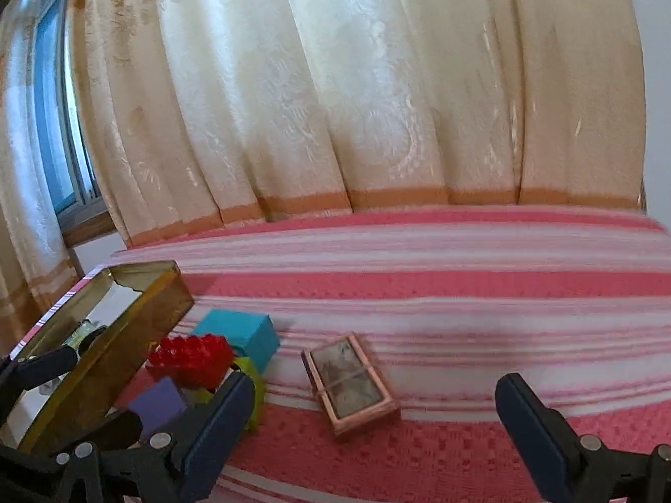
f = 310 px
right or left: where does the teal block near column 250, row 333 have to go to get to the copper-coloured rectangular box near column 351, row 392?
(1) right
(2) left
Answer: 1
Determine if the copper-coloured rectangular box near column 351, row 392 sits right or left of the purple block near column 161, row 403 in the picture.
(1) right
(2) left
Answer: 1
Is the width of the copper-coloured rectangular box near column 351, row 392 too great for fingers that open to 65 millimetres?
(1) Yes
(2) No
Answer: 2
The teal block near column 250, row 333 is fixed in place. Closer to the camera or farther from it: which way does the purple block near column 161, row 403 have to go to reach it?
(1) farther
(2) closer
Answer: 1
